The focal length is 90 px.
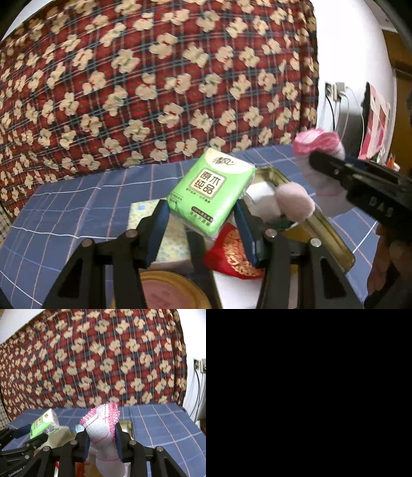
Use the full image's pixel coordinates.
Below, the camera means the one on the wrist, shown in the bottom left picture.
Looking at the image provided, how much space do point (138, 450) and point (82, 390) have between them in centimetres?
47.5

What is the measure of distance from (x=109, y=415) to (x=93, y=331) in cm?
43.3

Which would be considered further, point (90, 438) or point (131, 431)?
point (131, 431)

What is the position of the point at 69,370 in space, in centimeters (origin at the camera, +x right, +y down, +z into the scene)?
(-17.8, -12.3, 46.5)

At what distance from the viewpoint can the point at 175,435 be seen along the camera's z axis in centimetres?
23.6

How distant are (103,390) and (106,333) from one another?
306 millimetres

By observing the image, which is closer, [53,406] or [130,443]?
[130,443]

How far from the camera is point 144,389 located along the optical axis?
474 millimetres

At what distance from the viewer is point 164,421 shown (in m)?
0.331

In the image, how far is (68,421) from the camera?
423mm

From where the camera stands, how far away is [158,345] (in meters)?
0.380

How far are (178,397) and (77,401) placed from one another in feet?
2.076

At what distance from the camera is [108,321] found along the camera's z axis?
0.363 meters

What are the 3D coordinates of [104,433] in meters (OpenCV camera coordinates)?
(0.002, 0.044, 0.096)

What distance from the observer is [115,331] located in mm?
390

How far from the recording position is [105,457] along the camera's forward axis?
9.2 centimetres

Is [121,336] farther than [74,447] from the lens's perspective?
Yes
